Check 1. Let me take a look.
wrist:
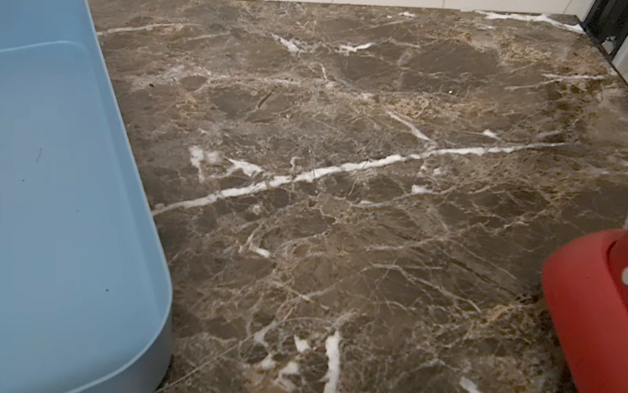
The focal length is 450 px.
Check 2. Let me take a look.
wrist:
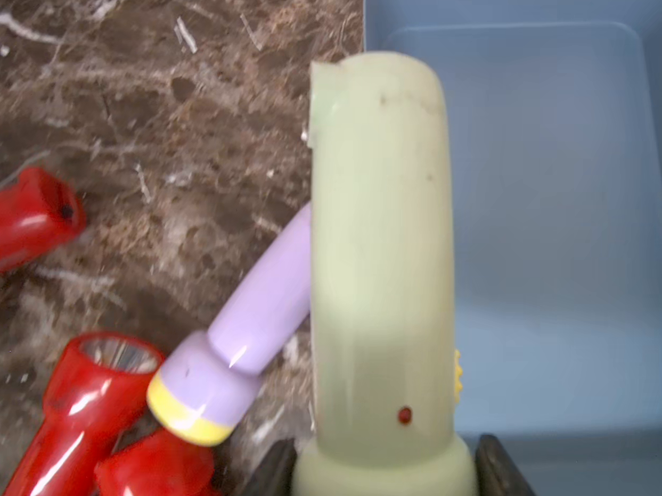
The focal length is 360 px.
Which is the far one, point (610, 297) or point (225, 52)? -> Point (225, 52)
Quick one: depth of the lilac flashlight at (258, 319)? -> 0.180 m
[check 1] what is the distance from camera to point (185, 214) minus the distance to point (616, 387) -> 0.077 m
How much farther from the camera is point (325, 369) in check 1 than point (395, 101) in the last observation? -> 0.094 m
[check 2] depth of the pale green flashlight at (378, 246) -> 0.081 m
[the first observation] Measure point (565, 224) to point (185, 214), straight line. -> 0.199 m
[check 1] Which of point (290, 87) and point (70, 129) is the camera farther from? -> Point (290, 87)
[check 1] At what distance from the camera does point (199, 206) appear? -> 0.230 m
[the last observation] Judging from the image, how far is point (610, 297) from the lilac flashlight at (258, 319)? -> 0.195 m
